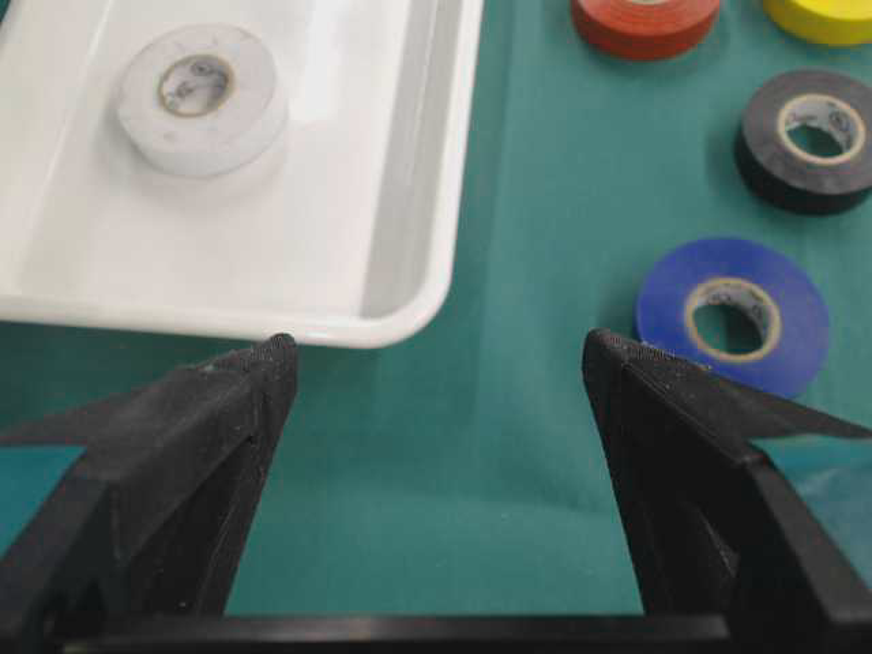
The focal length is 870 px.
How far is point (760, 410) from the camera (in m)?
0.113
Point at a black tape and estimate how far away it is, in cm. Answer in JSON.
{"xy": [797, 184], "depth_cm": 36.3}
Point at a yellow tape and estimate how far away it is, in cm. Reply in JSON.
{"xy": [819, 21], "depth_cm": 40.3}
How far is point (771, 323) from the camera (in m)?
0.339
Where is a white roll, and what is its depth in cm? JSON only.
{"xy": [200, 98], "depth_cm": 40.5}
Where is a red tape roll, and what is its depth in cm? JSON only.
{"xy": [643, 30], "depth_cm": 40.2}
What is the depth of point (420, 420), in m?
0.350
